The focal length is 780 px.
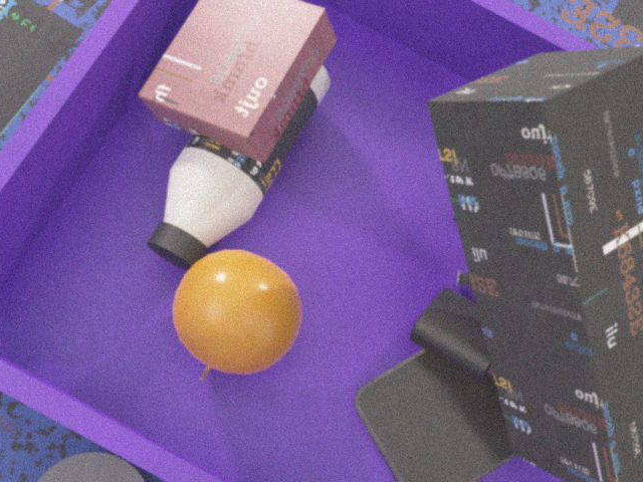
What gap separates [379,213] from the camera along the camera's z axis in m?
0.460

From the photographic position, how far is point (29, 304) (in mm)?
428

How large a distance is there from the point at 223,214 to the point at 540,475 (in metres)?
0.223

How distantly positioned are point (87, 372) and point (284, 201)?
143 mm

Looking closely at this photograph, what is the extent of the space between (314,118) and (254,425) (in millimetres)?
183

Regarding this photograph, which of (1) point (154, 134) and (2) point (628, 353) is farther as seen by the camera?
(1) point (154, 134)

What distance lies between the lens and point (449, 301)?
16.63 inches

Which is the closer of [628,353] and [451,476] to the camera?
[628,353]

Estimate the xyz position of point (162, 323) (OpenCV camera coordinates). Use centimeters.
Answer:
(-8.7, 4.5, 43.1)

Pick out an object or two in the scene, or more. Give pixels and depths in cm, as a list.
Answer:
- plug (454, 334): 40.4 cm
- box (240, 70): 39.6 cm

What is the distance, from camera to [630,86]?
309 mm

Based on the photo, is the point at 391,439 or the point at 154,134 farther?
the point at 154,134

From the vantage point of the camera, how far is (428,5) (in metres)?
0.445

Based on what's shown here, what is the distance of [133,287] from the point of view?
1.429 ft

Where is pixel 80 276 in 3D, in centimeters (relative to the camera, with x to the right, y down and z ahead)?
(-13.2, 2.0, 43.5)

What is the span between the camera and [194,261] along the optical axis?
0.409m

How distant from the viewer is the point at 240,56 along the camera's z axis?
0.399m

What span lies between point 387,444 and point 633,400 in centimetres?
13.3
